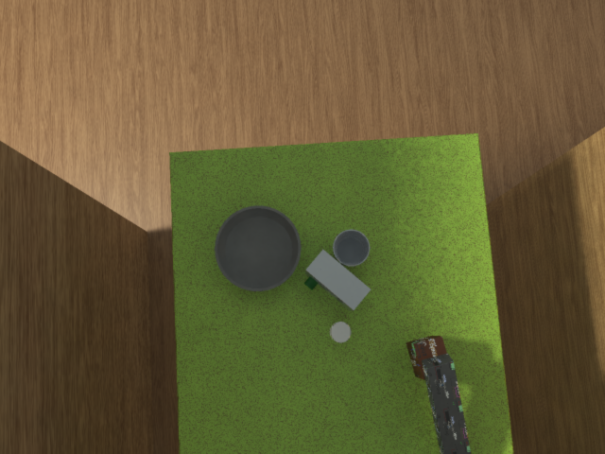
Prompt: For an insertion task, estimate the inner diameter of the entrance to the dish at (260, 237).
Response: ~132 mm

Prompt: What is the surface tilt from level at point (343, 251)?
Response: ~1 deg

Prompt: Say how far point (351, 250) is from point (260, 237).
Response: ~152 mm

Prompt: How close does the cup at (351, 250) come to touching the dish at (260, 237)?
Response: ~52 mm

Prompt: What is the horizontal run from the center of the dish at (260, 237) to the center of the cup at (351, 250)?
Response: ~151 mm

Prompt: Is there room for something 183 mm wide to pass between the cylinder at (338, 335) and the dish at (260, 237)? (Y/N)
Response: N

